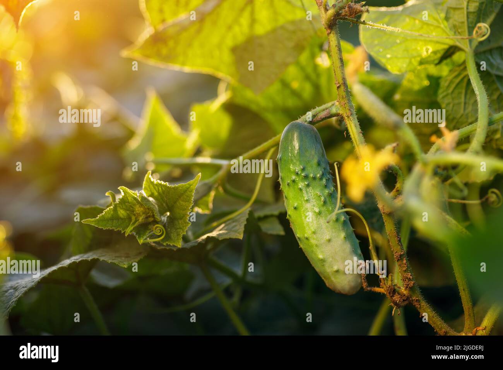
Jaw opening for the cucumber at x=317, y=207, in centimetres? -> Approx. 3.1 centimetres
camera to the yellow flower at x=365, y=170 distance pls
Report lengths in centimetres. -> Approx. 38.1 centimetres
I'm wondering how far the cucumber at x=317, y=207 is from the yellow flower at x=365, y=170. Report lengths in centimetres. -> Approx. 4.4 centimetres
